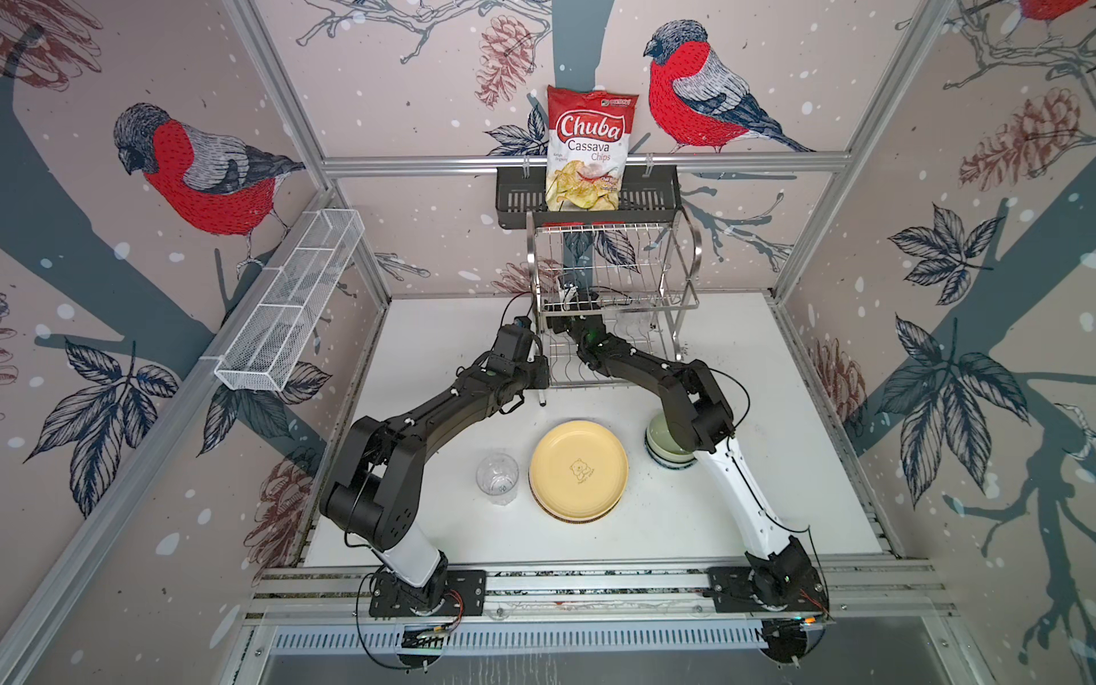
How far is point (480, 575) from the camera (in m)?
0.763
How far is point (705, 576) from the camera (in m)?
0.775
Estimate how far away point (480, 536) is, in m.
0.825
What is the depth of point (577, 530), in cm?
82.3
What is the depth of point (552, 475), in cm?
86.1
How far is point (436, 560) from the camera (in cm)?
64.4
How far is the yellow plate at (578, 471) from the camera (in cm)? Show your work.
Actual size: about 20.8 cm
Opposite edges: (527, 471), (629, 471)
Size in pixels = 629 - 527 = 102 px
Focal length: about 410 px
Depth = focal length * actual size / size in pixels = 410 * 20.8 / 102 = 83.6 cm
